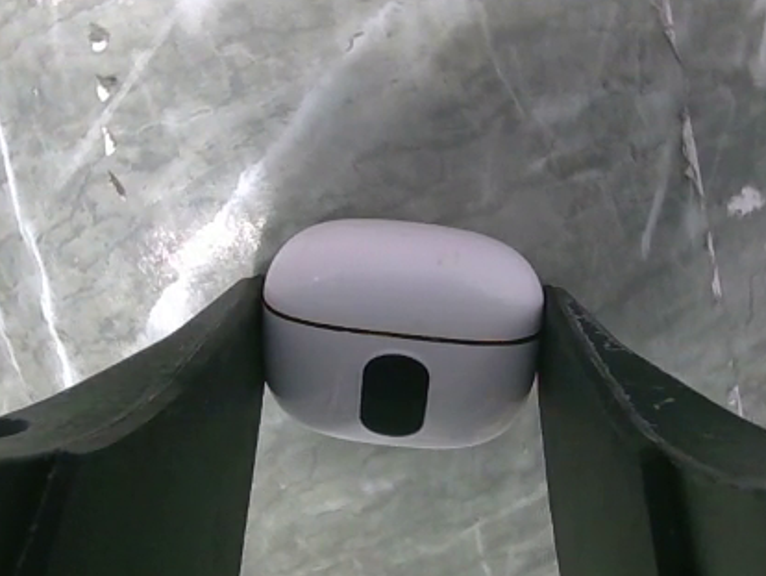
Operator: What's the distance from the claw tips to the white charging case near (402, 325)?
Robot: Estimated at 2.3 cm.
